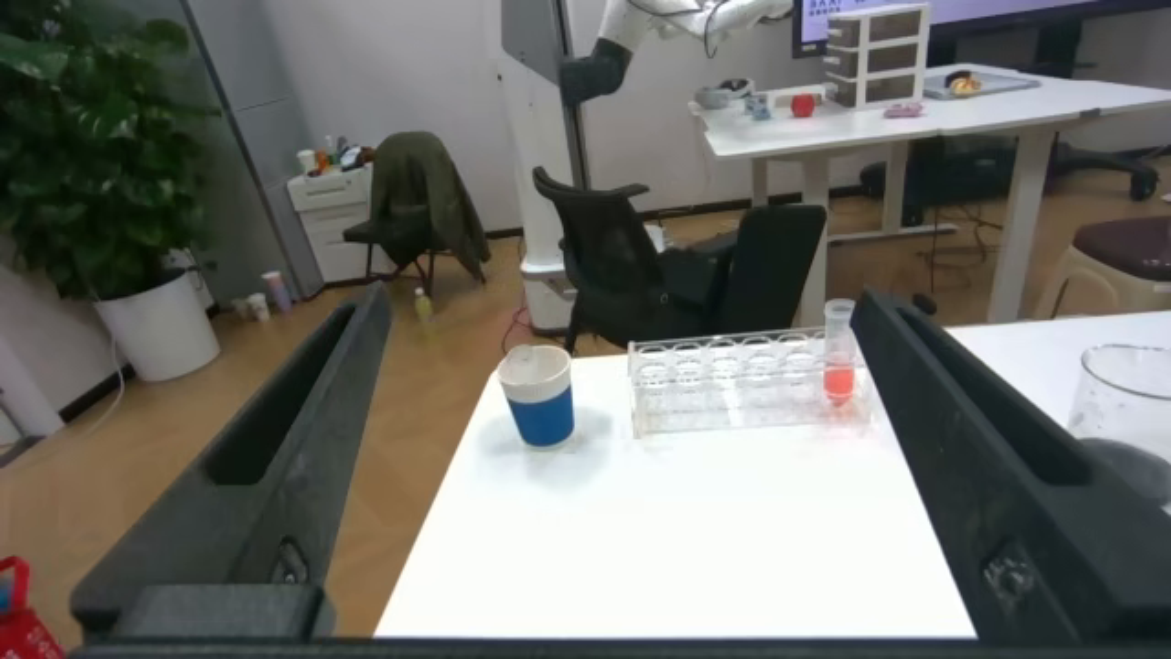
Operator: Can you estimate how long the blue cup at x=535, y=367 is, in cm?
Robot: ~10.6 centimeters
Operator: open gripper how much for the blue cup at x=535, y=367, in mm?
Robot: ~64 millimeters
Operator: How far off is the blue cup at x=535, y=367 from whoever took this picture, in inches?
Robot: ~24.7 inches
